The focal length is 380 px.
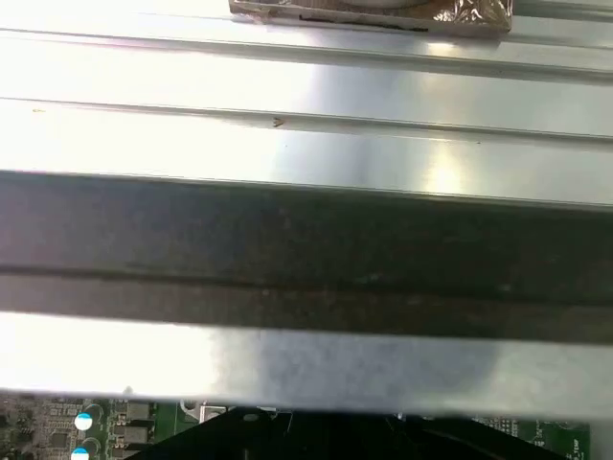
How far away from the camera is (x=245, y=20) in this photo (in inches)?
8.49

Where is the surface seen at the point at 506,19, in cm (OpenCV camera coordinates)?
(11.4, -12.1, 21.1)

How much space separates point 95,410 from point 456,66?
26.1 centimetres

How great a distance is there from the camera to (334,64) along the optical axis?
0.22m

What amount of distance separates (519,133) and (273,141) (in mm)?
143

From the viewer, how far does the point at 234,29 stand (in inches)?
8.47

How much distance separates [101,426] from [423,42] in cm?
26.2

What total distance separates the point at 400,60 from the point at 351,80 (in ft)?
0.10

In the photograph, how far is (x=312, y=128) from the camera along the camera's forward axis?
21.7cm

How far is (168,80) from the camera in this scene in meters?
0.21

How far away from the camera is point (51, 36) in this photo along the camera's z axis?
8.30 inches

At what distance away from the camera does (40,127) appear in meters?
0.21

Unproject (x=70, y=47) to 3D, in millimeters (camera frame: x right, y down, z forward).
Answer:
(-131, -105, 211)

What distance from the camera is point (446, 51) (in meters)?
0.22

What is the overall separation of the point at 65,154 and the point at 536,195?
0.27 meters

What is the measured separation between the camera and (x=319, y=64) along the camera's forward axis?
21.7 cm

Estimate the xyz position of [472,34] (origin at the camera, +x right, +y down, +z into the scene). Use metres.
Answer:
(0.098, -0.116, 0.218)

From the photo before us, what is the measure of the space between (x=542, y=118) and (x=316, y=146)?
134 millimetres
